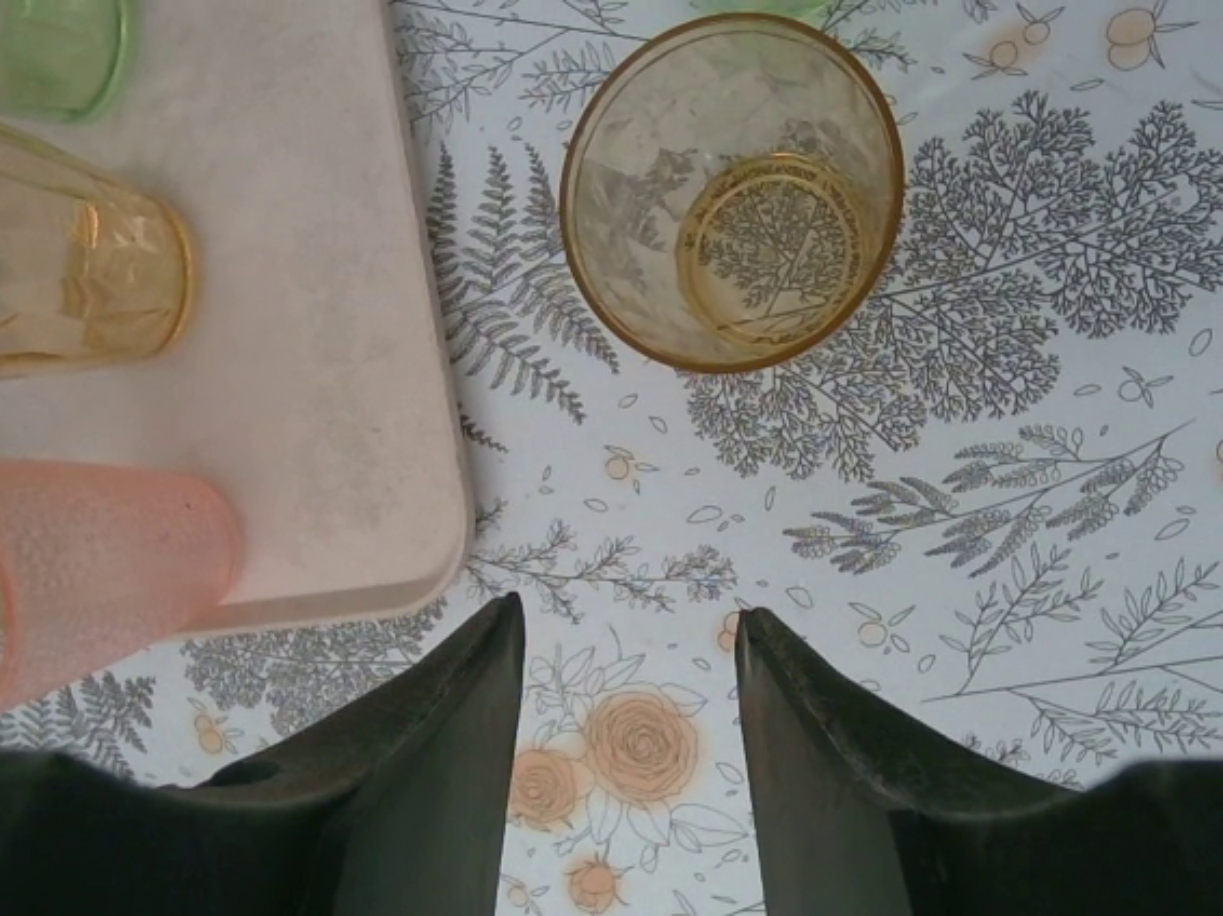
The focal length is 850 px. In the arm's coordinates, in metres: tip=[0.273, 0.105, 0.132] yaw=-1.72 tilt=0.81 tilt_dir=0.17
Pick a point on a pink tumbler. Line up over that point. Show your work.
Pink tumbler: at (76, 562)
Going straight down, the gripper lands at: (757, 538)
Error right in the picture ~ -0.178 m
Error up in the picture ~ -0.005 m
Picture right, in the arm's axes = (cos(yaw), sin(yaw)) = (cos(-1.72), sin(-1.72)) = (-0.149, -0.989)
Picture up, in the arm's axes = (-sin(yaw), cos(yaw)) = (0.989, -0.149)
Move = error right * picture right + error up * picture up = -0.178 * (-0.149, -0.989) + (-0.005) * (0.989, -0.149) = (0.022, 0.177) m
New position = tip + move = (0.273, 0.105) + (0.022, 0.177) = (0.295, 0.282) m
Distance to move = sqrt(0.022**2 + 0.177**2) = 0.178 m
Lined up to begin with (within 0.02 m)? 0.178 >= 0.02, so no
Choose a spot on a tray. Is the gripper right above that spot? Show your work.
Tray: at (301, 394)
Going straight down, the gripper lands at: (757, 538)
Error right in the picture ~ -0.161 m
Error up in the picture ~ 0.046 m
Picture right, in the arm's axes = (cos(yaw), sin(yaw)) = (cos(-1.72), sin(-1.72)) = (-0.149, -0.989)
Picture up, in the arm's axes = (-sin(yaw), cos(yaw)) = (0.989, -0.149)
Move = error right * picture right + error up * picture up = -0.161 * (-0.149, -0.989) + 0.046 * (0.989, -0.149) = (0.069, 0.152) m
New position = tip + move = (0.273, 0.105) + (0.069, 0.152) = (0.342, 0.257) m
Distance to move = sqrt(0.069**2 + 0.152**2) = 0.167 m
Lined up (within 0.02 m)? 0.167 >= 0.02, so no
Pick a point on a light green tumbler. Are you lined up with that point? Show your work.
Light green tumbler: at (42, 59)
Going straight down, the gripper lands at: (757, 538)
Error right in the picture ~ -0.255 m
Error up in the picture ~ 0.164 m
Picture right, in the arm's axes = (cos(yaw), sin(yaw)) = (cos(-1.72), sin(-1.72)) = (-0.149, -0.989)
Picture up, in the arm's axes = (-sin(yaw), cos(yaw)) = (0.989, -0.149)
Move = error right * picture right + error up * picture up = -0.255 * (-0.149, -0.989) + 0.164 * (0.989, -0.149) = (0.200, 0.228) m
New position = tip + move = (0.273, 0.105) + (0.200, 0.228) = (0.473, 0.333) m
Distance to move = sqrt(0.200**2 + 0.228**2) = 0.303 m
Lined up (within 0.02 m)? 0.303 >= 0.02, so no
